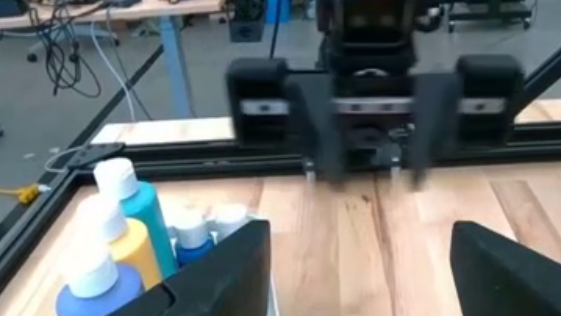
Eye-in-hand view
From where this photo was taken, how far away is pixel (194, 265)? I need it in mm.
roughly 84 millimetres
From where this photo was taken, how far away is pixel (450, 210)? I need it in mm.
roughly 563 millimetres
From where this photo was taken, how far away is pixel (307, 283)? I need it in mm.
roughly 488 millimetres
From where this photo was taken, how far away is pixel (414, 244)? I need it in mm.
roughly 520 millimetres
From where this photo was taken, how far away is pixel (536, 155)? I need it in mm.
roughly 625 millimetres
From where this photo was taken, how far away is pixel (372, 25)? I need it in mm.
roughly 307 millimetres
